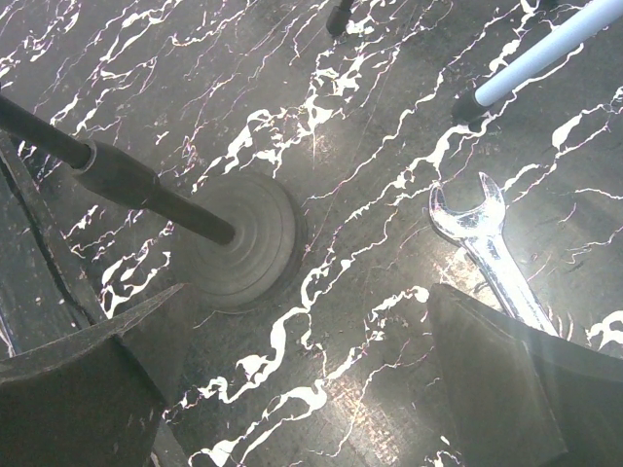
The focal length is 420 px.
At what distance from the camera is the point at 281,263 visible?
0.309 m

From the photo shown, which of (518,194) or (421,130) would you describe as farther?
(421,130)

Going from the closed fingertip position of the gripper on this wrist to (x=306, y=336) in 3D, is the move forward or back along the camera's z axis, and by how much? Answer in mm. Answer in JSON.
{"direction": "forward", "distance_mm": 141}

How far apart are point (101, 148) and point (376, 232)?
0.581ft

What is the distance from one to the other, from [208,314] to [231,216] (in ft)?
0.253

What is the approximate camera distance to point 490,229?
264mm

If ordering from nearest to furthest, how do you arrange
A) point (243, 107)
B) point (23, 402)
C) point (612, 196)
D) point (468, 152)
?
point (23, 402) → point (612, 196) → point (468, 152) → point (243, 107)

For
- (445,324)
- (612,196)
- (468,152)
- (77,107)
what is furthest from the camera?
(77,107)

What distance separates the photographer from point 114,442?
9.0 centimetres

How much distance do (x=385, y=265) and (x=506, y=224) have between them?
0.081 m

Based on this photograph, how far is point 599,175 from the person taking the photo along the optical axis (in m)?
0.257

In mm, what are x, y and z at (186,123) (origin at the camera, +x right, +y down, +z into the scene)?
(-112, -99, 381)

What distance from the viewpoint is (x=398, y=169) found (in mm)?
301

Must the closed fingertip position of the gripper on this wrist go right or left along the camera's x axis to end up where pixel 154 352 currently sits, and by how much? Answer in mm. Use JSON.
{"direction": "left", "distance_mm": 41}

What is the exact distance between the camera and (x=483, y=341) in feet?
0.326

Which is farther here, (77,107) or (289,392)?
(77,107)

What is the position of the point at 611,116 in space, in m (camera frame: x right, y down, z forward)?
(0.191, -0.074, 0.263)

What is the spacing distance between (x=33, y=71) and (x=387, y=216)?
448 millimetres

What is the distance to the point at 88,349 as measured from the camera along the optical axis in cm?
8.6

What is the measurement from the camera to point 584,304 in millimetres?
240

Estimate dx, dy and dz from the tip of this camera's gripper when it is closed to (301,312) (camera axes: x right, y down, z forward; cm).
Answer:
(-0.7, 3.5, 14.7)

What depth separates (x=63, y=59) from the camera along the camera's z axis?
1.536 ft

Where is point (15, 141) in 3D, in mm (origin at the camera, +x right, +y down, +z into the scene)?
(-323, -100, 459)

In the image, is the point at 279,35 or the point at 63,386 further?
the point at 279,35

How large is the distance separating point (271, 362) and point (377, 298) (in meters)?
0.087

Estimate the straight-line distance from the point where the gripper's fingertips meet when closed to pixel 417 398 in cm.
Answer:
14.9

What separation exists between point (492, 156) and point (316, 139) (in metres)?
0.129
